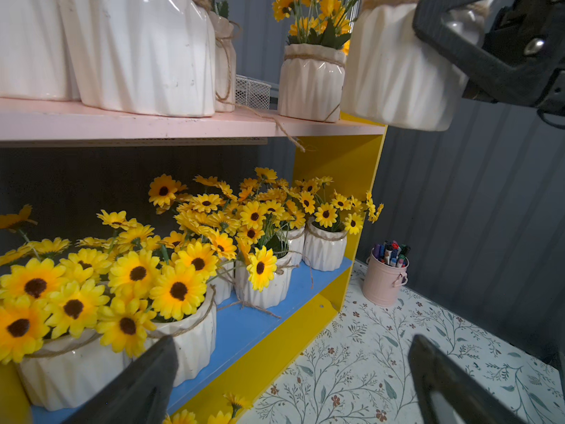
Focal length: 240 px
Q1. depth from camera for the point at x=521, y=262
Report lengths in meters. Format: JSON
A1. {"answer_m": 0.550}

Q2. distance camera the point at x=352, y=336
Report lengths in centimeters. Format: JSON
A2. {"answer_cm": 52.0}

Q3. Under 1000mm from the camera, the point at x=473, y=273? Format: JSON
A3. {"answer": true}

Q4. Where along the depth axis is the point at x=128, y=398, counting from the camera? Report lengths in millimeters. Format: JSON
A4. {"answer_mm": 70}

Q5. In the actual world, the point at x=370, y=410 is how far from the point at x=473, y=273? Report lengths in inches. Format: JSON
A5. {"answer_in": 18.3}

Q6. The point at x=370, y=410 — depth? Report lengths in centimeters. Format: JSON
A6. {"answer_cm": 39.2}

